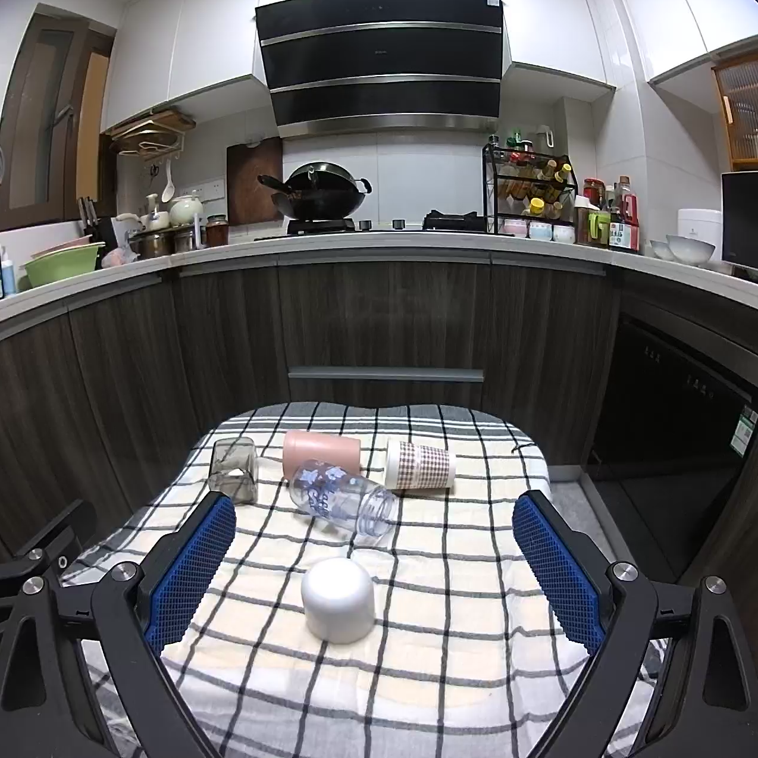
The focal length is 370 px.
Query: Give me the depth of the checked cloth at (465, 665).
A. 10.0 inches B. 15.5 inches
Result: A
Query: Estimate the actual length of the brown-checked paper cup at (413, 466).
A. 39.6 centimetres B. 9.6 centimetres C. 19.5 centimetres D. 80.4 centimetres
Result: B
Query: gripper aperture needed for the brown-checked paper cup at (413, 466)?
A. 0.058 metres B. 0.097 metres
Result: A
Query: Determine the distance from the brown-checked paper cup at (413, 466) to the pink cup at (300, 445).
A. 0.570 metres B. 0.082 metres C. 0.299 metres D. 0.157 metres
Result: D
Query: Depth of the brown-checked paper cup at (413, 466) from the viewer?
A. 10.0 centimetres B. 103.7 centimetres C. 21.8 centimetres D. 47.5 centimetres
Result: D
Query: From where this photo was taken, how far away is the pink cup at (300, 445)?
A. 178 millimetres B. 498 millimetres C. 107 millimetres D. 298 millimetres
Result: B
